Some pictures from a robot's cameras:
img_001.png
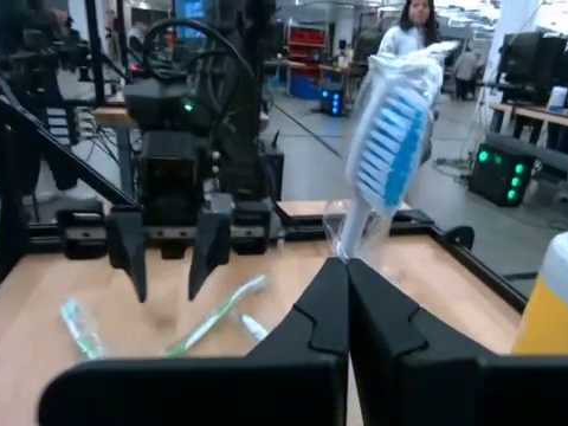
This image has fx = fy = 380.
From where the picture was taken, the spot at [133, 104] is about 36.9 centimetres away.
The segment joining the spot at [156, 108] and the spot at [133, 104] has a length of 2.3 centimetres.
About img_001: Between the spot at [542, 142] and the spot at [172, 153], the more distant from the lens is the spot at [542, 142].
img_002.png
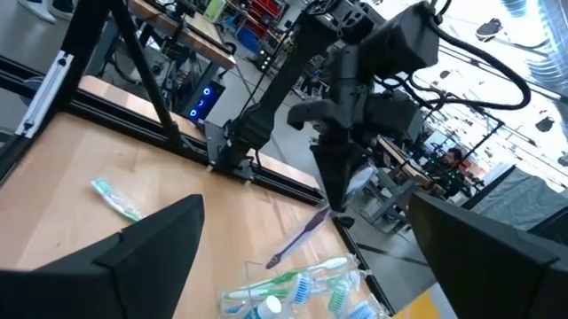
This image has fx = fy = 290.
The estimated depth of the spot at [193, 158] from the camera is 65.2 centimetres.
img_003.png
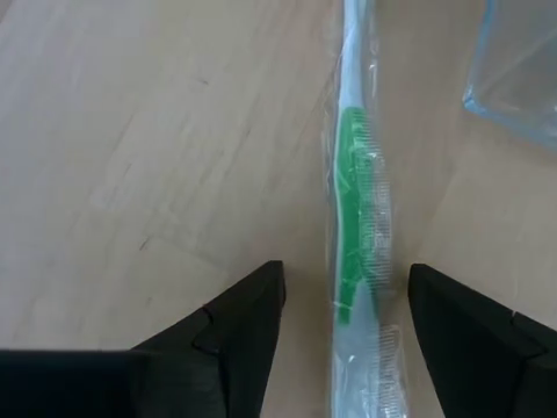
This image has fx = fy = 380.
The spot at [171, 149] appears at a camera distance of 10.2 centimetres.
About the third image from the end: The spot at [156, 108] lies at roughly 36.6 centimetres from the camera.
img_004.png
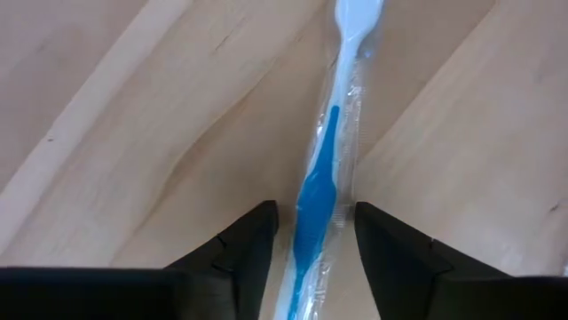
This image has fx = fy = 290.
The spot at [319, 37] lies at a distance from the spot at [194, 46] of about 3.7 centimetres.
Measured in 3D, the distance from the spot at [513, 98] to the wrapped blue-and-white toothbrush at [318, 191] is 6.9 centimetres.
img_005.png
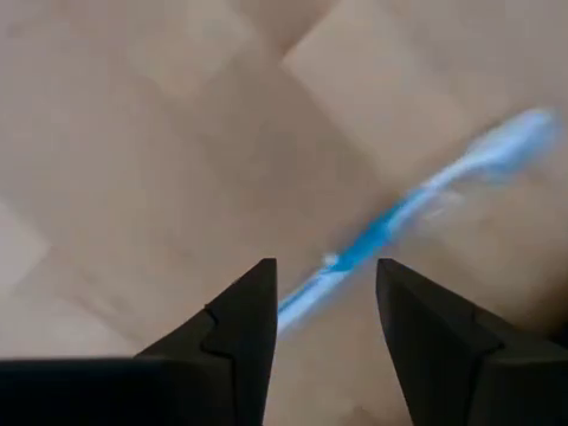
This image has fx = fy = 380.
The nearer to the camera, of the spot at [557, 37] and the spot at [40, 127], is the spot at [557, 37].
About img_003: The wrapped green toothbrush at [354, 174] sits 9.9 centimetres from the camera.
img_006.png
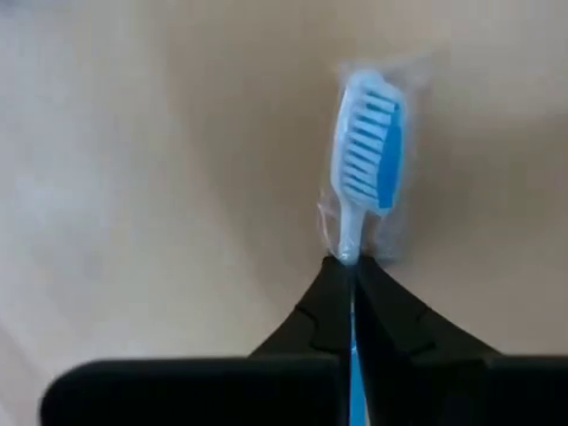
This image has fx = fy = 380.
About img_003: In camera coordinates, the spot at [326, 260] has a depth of 9.7 centimetres.
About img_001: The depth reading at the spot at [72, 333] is 46.3 centimetres.
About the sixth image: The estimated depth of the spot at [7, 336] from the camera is 13.2 centimetres.
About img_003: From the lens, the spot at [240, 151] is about 10.1 centimetres away.
